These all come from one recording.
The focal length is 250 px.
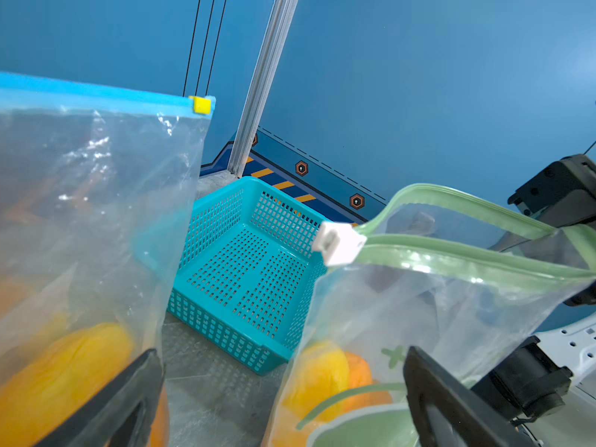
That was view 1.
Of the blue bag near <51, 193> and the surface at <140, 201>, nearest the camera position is the blue bag near <51, 193>.
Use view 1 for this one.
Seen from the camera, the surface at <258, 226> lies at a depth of 60 cm.
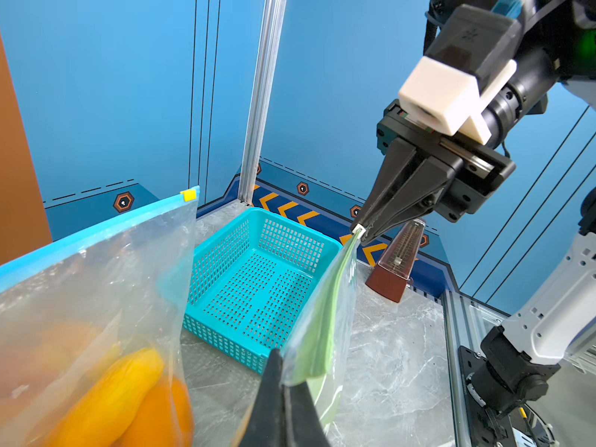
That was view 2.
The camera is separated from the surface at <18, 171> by 35 cm.
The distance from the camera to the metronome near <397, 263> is 66 cm.
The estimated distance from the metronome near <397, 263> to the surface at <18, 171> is 75 cm.
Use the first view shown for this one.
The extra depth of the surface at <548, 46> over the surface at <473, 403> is 46 cm.
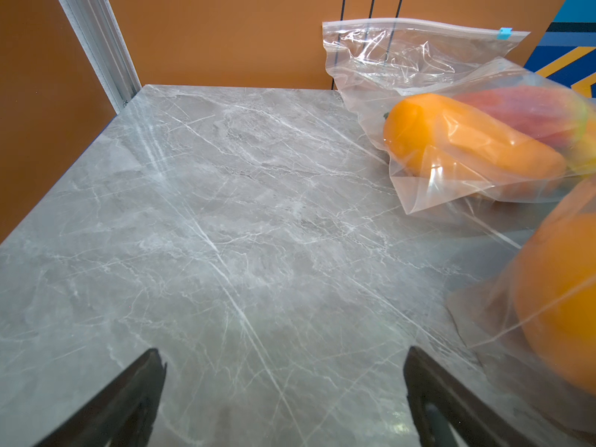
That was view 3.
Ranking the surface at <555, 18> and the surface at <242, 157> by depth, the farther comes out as the surface at <555, 18>.
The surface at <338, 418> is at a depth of 14 cm.
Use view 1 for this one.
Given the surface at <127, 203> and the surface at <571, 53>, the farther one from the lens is the surface at <571, 53>.
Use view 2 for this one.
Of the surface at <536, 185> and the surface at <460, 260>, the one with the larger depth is the surface at <460, 260>.
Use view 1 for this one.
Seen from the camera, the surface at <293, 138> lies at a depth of 78 cm.
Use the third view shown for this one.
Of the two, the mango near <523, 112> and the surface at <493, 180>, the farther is the mango near <523, 112>.
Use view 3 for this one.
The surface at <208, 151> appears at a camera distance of 29 cm.
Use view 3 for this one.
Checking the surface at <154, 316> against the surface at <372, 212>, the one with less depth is the surface at <154, 316>.
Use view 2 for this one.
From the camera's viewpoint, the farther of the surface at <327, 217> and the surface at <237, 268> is the surface at <327, 217>.
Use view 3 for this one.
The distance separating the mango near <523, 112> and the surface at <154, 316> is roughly 35 cm.
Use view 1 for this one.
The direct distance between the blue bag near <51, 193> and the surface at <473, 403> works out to 16 cm.
